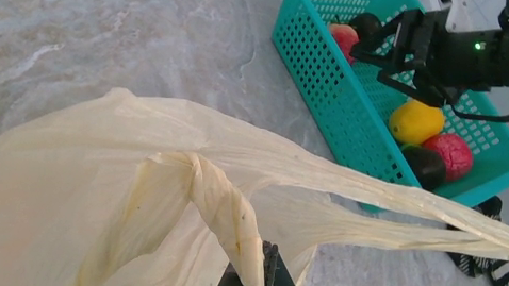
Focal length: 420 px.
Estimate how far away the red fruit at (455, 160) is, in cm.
55.4
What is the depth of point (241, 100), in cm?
50.2
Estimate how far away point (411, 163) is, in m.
0.529
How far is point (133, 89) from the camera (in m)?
0.435
